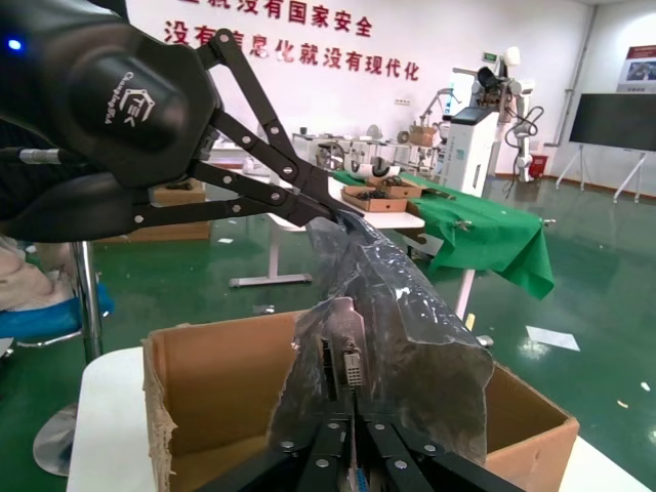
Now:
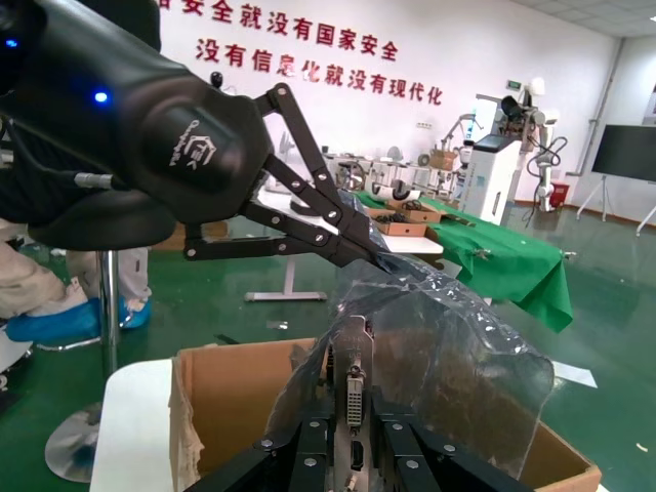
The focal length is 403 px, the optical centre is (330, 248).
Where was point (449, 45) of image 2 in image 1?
[424, 19]
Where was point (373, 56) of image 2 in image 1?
[347, 33]
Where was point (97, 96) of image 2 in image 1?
[11, 45]
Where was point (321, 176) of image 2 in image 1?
[273, 130]
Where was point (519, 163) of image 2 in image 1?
[497, 135]
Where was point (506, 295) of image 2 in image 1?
[489, 266]
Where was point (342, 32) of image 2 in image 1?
[315, 9]
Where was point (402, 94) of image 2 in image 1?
[378, 71]
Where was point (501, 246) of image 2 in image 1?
[482, 217]
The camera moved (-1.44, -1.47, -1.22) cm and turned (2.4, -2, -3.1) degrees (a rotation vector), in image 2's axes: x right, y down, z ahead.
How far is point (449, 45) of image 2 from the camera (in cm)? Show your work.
Match in image 1: (424, 19)
Lens distortion: small
With the camera's turn undone = (424, 19) rotated by (-2.4, 2, 3.1) degrees = (448, 45)
Shift in x = 448 - 449 = -1 px, too small to triangulate
Estimated depth ~ 687.7 cm
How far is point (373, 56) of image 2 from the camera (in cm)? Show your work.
Match in image 1: (347, 33)
Lens distortion: small
With the camera's turn undone = (347, 33) rotated by (-2.4, 2, 3.1) degrees = (372, 55)
Shift in x = 372 - 373 = -1 px, too small to triangulate
Estimated depth ~ 656.4 cm
